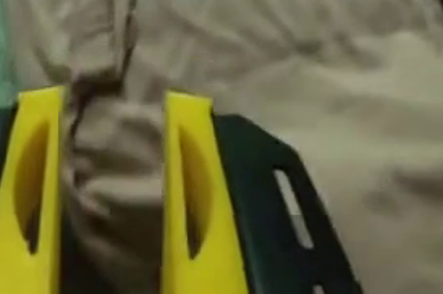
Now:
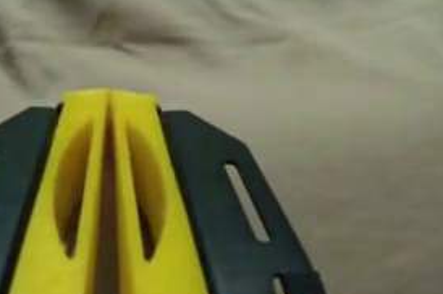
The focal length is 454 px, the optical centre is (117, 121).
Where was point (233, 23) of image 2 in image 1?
[309, 90]
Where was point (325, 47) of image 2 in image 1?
[370, 97]
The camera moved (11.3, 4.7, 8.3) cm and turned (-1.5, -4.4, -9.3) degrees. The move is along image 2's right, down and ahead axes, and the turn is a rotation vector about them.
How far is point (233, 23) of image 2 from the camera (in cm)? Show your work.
In image 1: (309, 90)
Lens distortion: too large to triangulate
Estimated depth ≈ 23.8 cm
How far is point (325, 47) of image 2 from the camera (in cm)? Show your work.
In image 1: (370, 97)
Lens distortion: too large to triangulate
Estimated depth ≈ 22.7 cm
